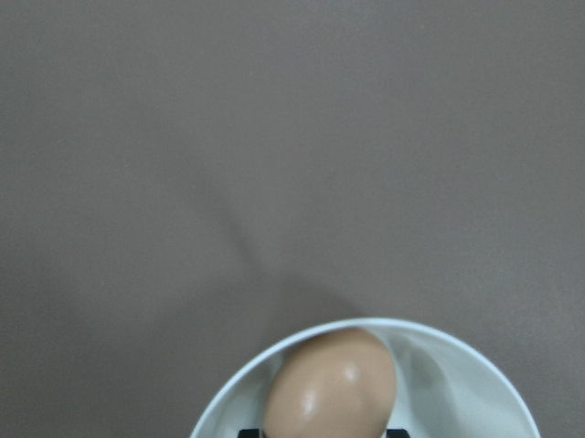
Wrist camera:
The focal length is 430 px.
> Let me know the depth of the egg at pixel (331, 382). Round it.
15 centimetres
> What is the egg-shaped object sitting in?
A white bowl
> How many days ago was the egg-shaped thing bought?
Can't tell from the photo
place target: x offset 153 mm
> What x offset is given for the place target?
153 mm
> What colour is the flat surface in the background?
Greyish brown
